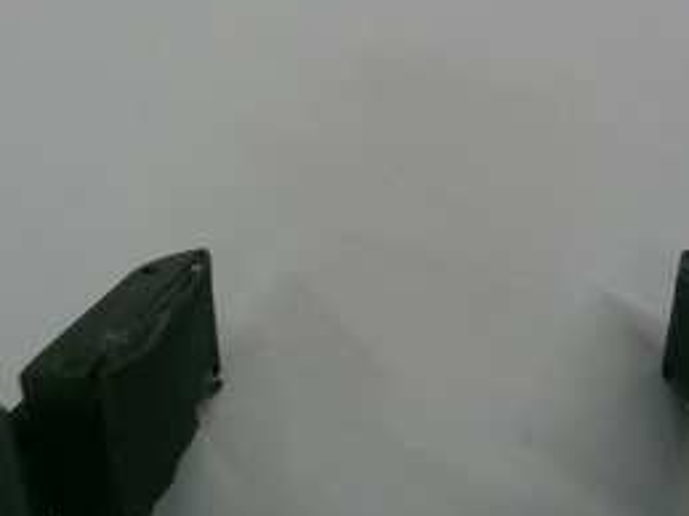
(1) How far do you reckon the spot at pixel column 551, row 371 is from the spot at pixel column 134, row 291, in inches? Number only.
Solution: 2.8
(2) Compare the depth of the spot at pixel column 251, row 176 and the spot at pixel column 51, row 405; which is closer to the camera?
Solution: spot at pixel column 51, row 405
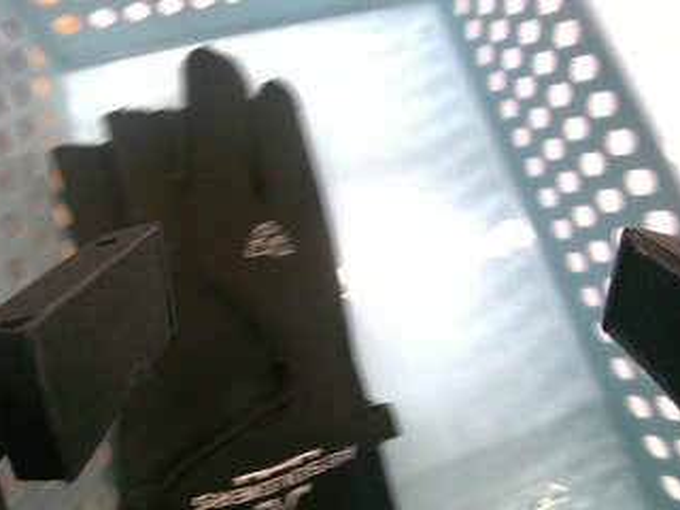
(3) How far do you reckon the spot at pixel column 678, row 196 is from the spot at pixel column 517, row 185, in inches? Number only.
Solution: 3.1
(4) Compare the depth of the spot at pixel column 619, row 489 and the spot at pixel column 678, row 196; which is closer to the camera?
Solution: spot at pixel column 678, row 196
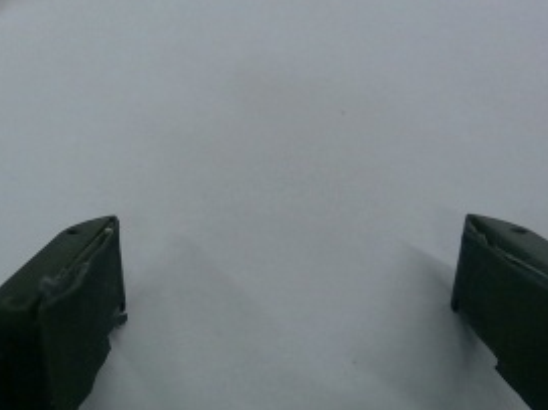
(5) How far do you reckon the spot at pixel column 259, row 207 is from the spot at pixel column 168, row 318, in inches? Number only.
Solution: 1.5
